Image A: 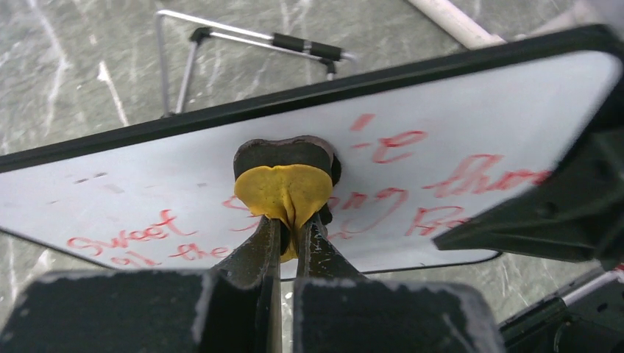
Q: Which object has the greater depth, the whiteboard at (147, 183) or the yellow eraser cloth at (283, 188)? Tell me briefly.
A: The whiteboard lies farther out.
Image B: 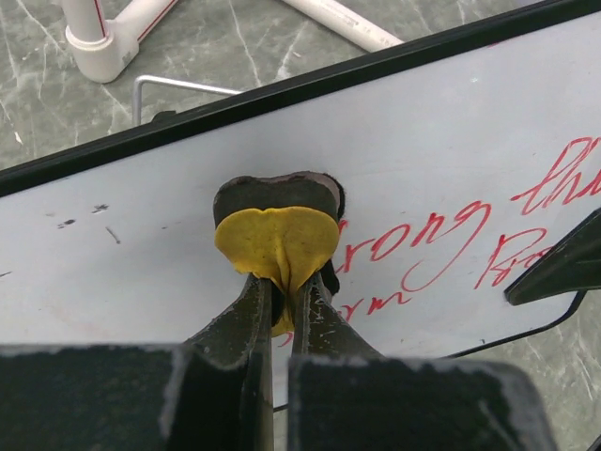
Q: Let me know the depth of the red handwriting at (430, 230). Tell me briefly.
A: Roughly 0.160 m.
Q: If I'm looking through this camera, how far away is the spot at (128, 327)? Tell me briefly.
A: Around 0.175 m.
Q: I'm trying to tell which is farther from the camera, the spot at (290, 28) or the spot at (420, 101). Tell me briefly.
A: The spot at (290, 28) is the farther one.
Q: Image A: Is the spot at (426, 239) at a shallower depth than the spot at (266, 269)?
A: Nope
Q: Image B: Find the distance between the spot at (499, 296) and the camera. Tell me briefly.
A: Maybe 0.207 m.
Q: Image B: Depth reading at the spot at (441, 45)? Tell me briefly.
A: 0.111 m from the camera.
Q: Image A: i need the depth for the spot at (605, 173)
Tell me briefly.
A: The camera is 0.111 m from the spot at (605, 173).
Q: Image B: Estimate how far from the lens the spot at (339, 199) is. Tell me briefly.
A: Approximately 0.134 m.
